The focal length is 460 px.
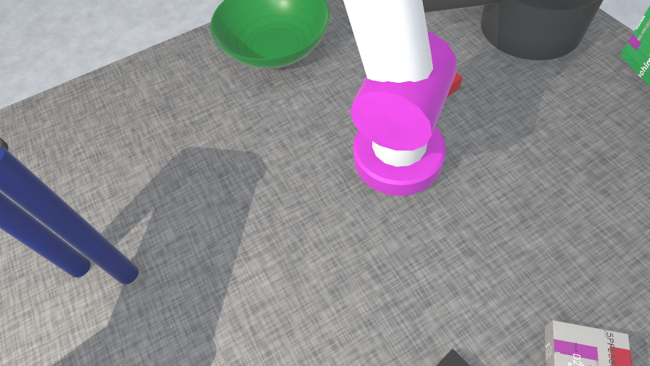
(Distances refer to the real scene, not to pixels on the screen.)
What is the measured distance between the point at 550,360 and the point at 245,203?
0.409m

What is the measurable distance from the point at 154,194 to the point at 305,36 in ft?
1.214

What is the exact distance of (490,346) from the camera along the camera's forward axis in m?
0.507

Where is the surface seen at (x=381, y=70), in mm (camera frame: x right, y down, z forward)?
(59, -115, 470)

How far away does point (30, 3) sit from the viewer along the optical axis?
2073 millimetres

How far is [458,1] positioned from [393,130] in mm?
278

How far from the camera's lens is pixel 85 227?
0.476m

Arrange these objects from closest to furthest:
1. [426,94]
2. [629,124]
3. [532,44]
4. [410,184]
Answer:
[426,94]
[410,184]
[629,124]
[532,44]

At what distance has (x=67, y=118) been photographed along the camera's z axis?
0.740m

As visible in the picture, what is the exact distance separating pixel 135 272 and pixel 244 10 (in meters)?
0.483

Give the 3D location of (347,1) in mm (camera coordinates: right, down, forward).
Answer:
(21, -169, 424)

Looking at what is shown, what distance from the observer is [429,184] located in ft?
2.009

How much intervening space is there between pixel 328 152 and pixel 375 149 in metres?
0.086

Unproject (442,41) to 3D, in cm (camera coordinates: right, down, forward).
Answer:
(13.2, -16.0, 51.6)

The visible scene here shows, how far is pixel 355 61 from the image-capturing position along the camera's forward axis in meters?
0.761

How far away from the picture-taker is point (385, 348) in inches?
20.23

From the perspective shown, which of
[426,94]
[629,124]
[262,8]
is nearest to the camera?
[426,94]

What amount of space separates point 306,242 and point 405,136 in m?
0.189

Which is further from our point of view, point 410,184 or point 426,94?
point 410,184

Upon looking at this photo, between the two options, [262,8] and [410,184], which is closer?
[410,184]

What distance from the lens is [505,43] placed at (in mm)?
732

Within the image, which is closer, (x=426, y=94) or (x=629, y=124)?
(x=426, y=94)

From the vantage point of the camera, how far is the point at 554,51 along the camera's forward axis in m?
0.716
